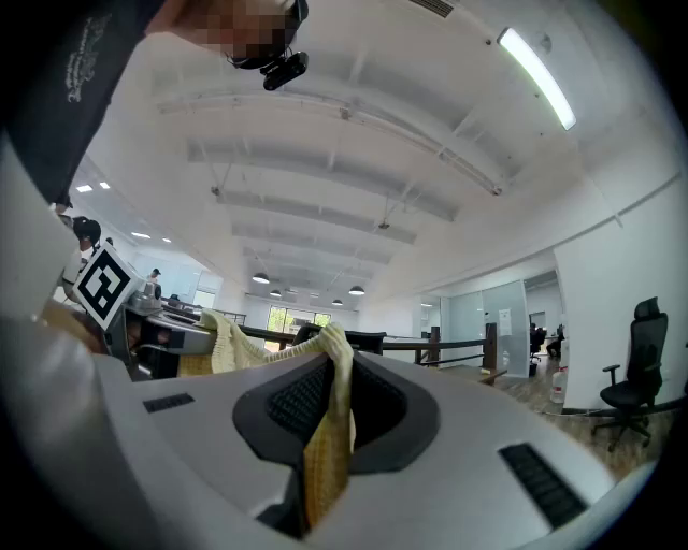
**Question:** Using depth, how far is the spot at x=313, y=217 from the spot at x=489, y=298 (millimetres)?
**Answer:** About 5430 mm

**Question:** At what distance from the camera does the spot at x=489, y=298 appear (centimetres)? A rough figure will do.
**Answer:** About 368 cm

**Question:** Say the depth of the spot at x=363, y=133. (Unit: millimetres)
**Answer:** About 1971 mm

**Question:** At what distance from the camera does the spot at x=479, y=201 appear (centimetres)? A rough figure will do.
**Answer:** About 249 cm

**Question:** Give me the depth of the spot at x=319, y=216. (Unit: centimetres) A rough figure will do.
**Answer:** About 406 cm

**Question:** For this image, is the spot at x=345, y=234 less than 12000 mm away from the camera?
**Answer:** Yes

